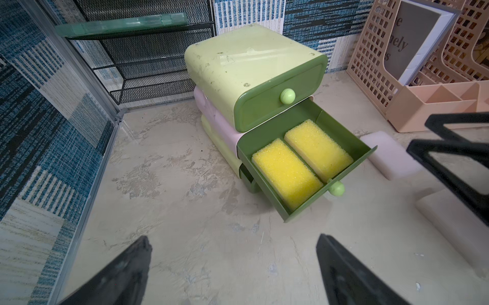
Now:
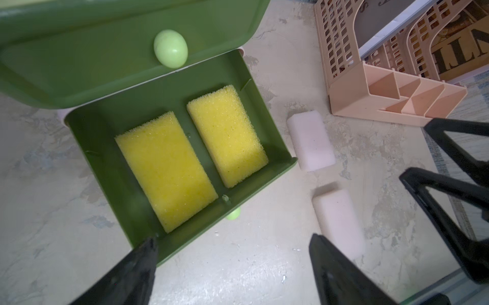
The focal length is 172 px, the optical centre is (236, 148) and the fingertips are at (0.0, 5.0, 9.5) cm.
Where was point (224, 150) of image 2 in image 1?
[318, 155]
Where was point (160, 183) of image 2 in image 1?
[283, 177]
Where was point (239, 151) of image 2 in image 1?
[328, 155]
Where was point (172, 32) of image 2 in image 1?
[288, 89]
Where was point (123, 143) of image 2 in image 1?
[257, 157]
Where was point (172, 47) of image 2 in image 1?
[289, 94]
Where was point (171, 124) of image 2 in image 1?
[280, 144]
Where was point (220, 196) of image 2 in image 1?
[325, 183]
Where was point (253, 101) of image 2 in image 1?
[327, 124]
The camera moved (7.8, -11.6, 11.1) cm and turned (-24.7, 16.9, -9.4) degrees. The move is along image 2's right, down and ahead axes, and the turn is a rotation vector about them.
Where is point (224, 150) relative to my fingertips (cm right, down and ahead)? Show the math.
In image 1: (318, 155)
Lens distortion: small
Corrected for the turn = (318, 155) rotated by (24.7, -16.9, 9.4) degrees = (269, 89)
Shift in y = 89 - 150 = -61 px
Pixels from centre = 89 - 148 = -59 px
Depth = (focal length * move down - pixels from centre * move ahead) / shift = (172 * (-11.6) - (-59) * 11.1) / (-61) = (-1995.2 - (-654.9)) / (-61) = -1340.3 / (-61) = 22.0 cm
Right of the camera = (x - centre x) * depth / focal length = (224 - 236) * 22.0 / 172 = -1.5 cm
Down from the camera = (y - centre y) * depth / focal length = (150 - 148) * 22.0 / 172 = 0.3 cm
From the fingertips = (right, down, depth) - fingertips = (-1.5, 0.3, 22.0) - (0.0, 5.0, 9.5) = (-1.5, -4.7, 12.5) cm
If I closed now, would that point be between the fingertips? no
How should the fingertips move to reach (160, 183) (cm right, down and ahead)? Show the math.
In image 1: (283, 177)
Lens distortion: small
Corrected for the turn = (283, 177) rotated by (24.7, -16.9, 9.4) degrees = (232, 105)
Shift in y = 105 - 183 = -78 px
Pixels from centre = 105 - 148 = -43 px
Depth = (focal length * move down - pixels from centre * move ahead) / shift = (172 * (-11.6) - (-43) * 11.1) / (-78) = (-1995.2 - (-477.3)) / (-78) = -1517.9 / (-78) = 19.5 cm
Right of the camera ≈ -8.6 cm
Down from the camera ≈ 3.7 cm
From the fingertips = (right, down, depth) - fingertips = (-8.6, 3.7, 19.5) - (0.0, 5.0, 9.5) = (-8.6, -1.3, 10.0) cm
If I closed now, would that point be between the fingertips? no
